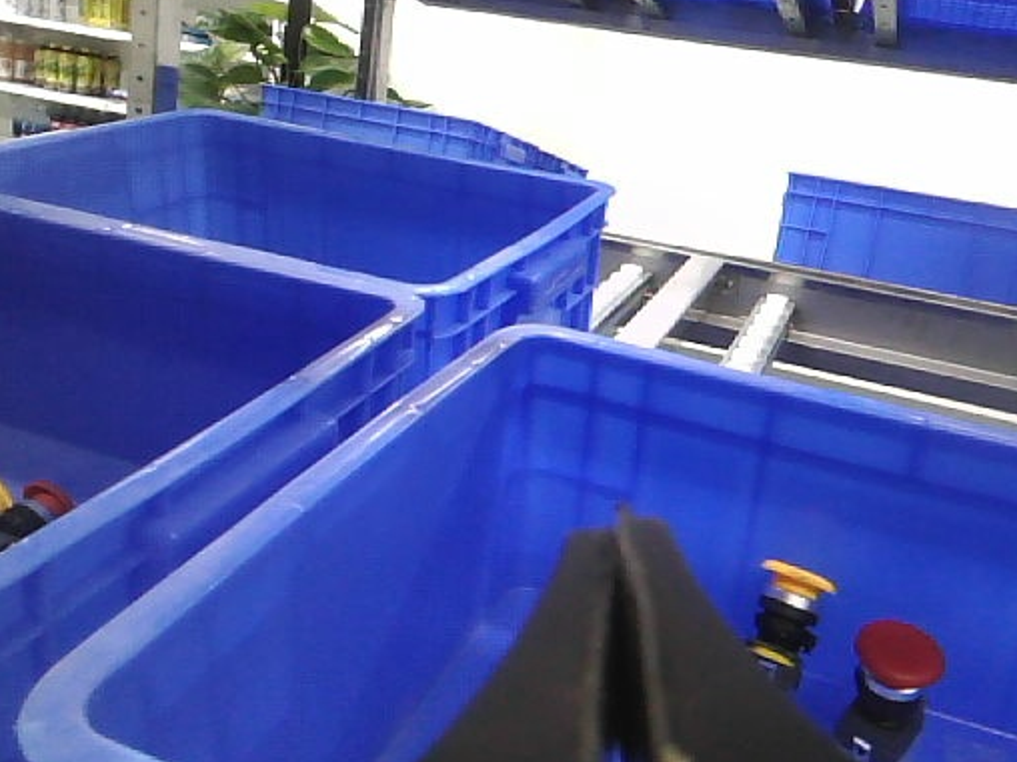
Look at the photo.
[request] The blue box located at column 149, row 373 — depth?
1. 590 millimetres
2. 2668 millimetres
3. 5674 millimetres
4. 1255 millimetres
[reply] 1
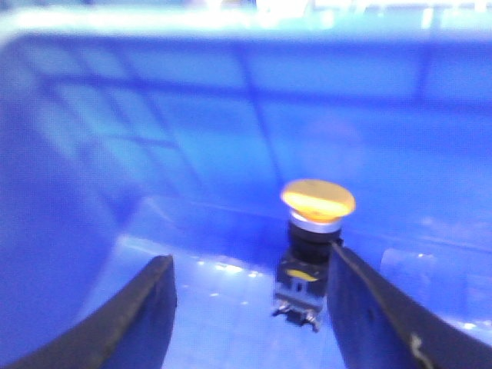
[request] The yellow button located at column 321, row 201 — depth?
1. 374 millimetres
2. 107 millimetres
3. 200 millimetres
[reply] 3
